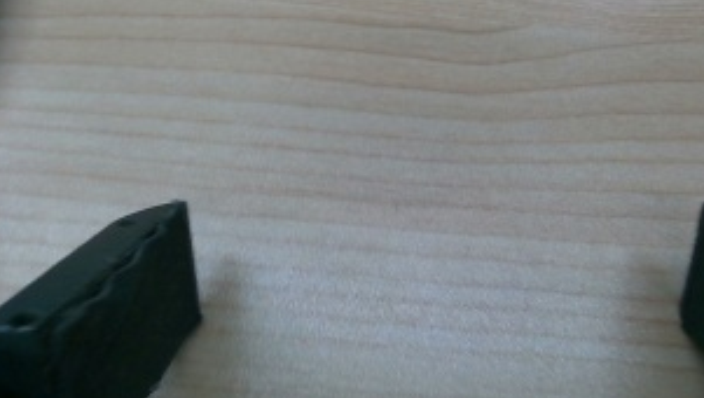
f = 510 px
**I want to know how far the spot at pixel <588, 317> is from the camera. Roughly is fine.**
95 mm

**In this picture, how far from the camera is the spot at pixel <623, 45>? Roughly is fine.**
120 mm

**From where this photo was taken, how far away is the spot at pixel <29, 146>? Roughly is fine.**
120 mm

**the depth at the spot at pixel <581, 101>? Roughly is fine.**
114 mm

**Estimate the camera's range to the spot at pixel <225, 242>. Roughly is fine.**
106 mm

